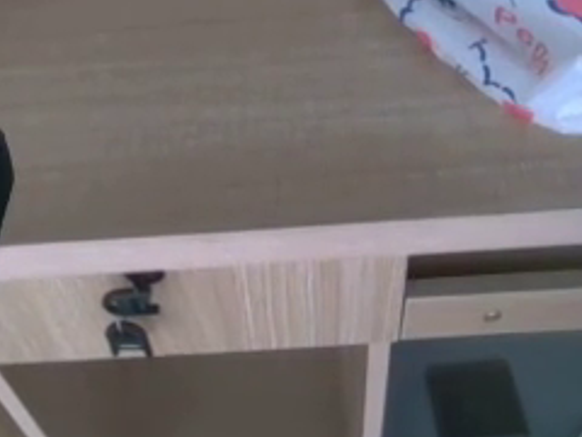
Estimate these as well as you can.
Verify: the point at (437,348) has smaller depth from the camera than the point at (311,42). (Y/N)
N
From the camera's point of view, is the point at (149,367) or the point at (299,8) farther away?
the point at (149,367)
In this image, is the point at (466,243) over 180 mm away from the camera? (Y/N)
Y
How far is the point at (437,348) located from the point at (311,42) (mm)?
725 mm
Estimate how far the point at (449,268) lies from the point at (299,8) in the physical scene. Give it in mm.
182 mm
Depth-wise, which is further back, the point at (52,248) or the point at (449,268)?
the point at (449,268)
